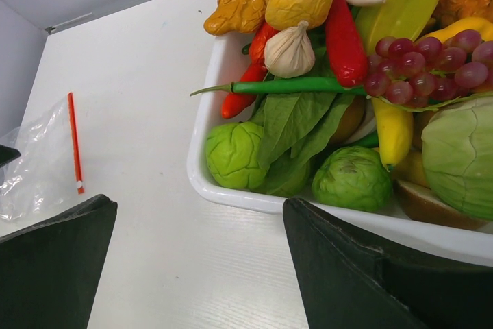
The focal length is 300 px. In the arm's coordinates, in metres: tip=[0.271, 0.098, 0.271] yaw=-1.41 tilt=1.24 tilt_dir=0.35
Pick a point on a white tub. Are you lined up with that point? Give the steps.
White tub: pixel (468, 246)
Where the gripper would land if lowered vertically: (305, 235)
Gap right in the image: about 0.127 m
Gap up in the image: about -0.022 m
Image right, in the arm's axes = (cos(yaw), sin(yaw)) = (cos(-1.41), sin(-1.41)) = (0.160, -0.987)
Image up, in the arm's axes = (-sin(yaw), cos(yaw)) = (0.987, 0.160)
Move = gap right * image right + gap up * image up = 0.127 * (0.160, -0.987) + (-0.022) * (0.987, 0.160) = (-0.001, -0.129) m
New position = tip + move = (0.271, 0.098) + (-0.001, -0.129) = (0.270, -0.031) m
Length of the move = sqrt((-0.001)^2 + (-0.129)^2) = 0.129 m
Lined up (within 0.02 m)? 0.129 >= 0.02, so no
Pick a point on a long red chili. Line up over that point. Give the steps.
Long red chili: pixel (345, 49)
Where the gripper would land if lowered vertically: (305, 235)
Gap right in the image: about 0.079 m
Gap up in the image: about 0.143 m
Image right, in the arm's axes = (cos(yaw), sin(yaw)) = (cos(-1.41), sin(-1.41)) = (0.160, -0.987)
Image up, in the arm's axes = (-sin(yaw), cos(yaw)) = (0.987, 0.160)
Move = gap right * image right + gap up * image up = 0.079 * (0.160, -0.987) + 0.143 * (0.987, 0.160) = (0.154, -0.055) m
New position = tip + move = (0.271, 0.098) + (0.154, -0.055) = (0.425, 0.043) m
Length of the move = sqrt(0.154^2 + (-0.055)^2) = 0.164 m
Lined up already (within 0.02 m)? 0.164 >= 0.02, so no
